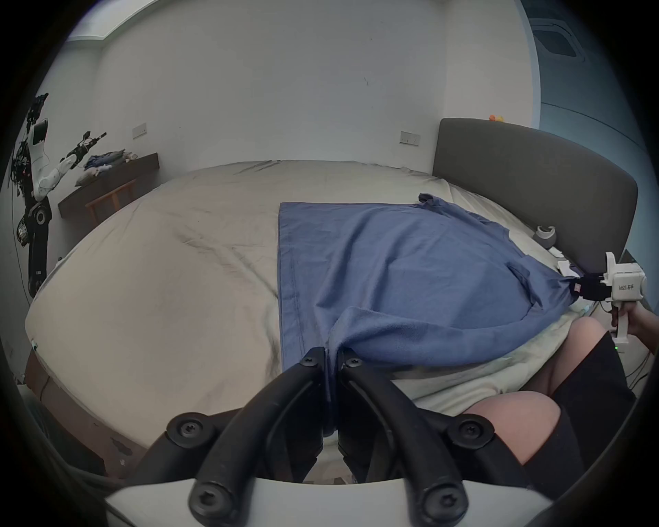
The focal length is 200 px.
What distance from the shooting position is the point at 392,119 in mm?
1130

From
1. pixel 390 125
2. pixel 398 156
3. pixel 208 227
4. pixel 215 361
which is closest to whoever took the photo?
pixel 215 361

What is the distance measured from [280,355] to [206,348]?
8.2 cm

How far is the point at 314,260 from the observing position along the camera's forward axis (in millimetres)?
284

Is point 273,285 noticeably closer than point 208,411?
No

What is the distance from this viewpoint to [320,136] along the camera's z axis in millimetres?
1174

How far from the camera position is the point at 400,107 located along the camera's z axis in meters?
1.07

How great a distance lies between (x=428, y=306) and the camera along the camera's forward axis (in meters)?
0.21

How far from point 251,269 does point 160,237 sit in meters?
0.30

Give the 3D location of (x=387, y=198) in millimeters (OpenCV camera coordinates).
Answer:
(187, -216, 599)

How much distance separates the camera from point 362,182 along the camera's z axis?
769 millimetres

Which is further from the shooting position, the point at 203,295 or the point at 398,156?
the point at 398,156

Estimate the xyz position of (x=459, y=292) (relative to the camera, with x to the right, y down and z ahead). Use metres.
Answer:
(0.178, 0.039, 0.229)

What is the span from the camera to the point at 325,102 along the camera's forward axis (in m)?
1.03

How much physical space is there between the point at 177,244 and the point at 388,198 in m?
0.60

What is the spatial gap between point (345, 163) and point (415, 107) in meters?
0.76

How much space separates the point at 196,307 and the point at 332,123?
4.578ft

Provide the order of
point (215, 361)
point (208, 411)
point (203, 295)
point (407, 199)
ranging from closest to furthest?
point (208, 411) → point (215, 361) → point (203, 295) → point (407, 199)

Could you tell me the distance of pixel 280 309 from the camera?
21.6cm

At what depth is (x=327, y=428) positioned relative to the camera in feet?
0.27

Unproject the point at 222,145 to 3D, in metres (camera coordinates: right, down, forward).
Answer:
(-0.770, -0.850, 1.093)

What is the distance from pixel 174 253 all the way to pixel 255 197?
327mm

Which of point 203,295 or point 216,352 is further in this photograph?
point 203,295
